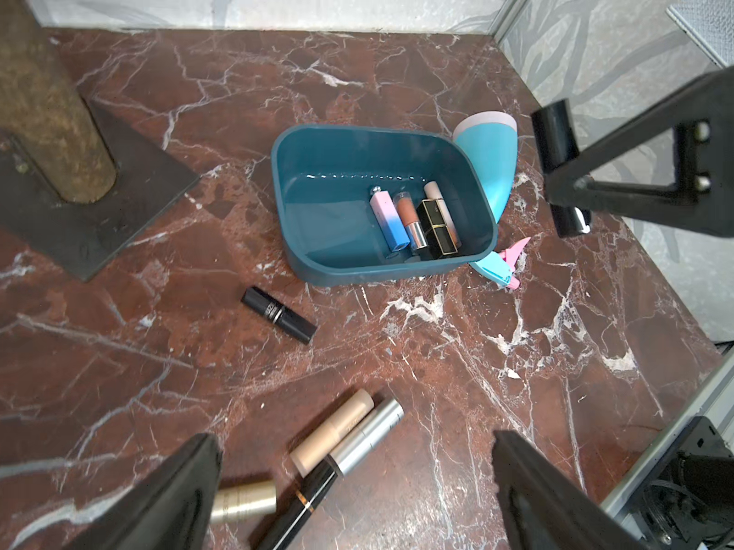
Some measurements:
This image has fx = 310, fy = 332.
Judging by depth only, is the surface at [430, 326] nearer to the viewer than the surface at [211, 272]?
1) No 2) Yes
-> 1)
How far off is the surface at [8, 266] from whoever took this picture?
1) 0.24 metres 2) 0.17 metres
-> 1)
What's the z-distance of the surface at [361, 391] from the camera?
1) 0.29 metres 2) 0.17 metres
-> 1)
What depth does the camera see the surface at [221, 89] at?
1) 0.63 metres 2) 0.39 metres
-> 2)
The surface at [503, 308] is less than 0.24 metres from camera, true?
1) Yes 2) No
-> 2)
Find the distance between the surface at [273, 108] and the camera.
1) 0.08 metres 2) 0.40 metres 3) 0.24 metres 4) 0.14 metres
-> 2)
how far is the surface at [8, 266] from the surface at [430, 326] in real life
1) 0.21 metres 2) 0.74 metres 3) 0.40 metres
-> 3)
